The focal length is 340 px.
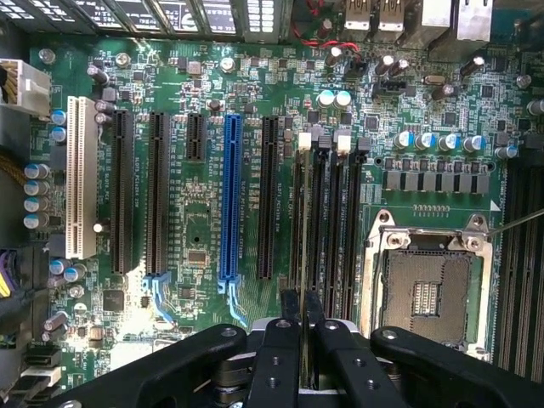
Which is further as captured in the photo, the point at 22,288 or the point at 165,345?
the point at 165,345

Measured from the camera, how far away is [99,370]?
19.2cm

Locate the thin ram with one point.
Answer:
(303, 340)

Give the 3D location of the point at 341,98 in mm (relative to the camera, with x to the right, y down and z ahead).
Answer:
(38, -60, 182)

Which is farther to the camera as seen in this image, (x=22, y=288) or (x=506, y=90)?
(x=506, y=90)

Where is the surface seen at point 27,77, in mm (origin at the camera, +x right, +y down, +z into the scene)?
(-121, -65, 164)

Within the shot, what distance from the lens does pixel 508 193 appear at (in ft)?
0.63

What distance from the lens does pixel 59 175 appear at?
184 millimetres

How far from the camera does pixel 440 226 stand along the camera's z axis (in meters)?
0.19

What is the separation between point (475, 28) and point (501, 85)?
49 mm

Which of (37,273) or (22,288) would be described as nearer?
(22,288)

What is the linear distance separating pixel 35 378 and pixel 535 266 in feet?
0.96

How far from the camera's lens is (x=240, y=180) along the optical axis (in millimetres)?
187

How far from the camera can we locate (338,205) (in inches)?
7.42

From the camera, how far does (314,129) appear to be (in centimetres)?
18.6

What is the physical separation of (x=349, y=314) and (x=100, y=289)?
0.14 meters

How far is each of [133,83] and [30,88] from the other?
1.91 inches

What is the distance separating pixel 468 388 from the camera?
80mm
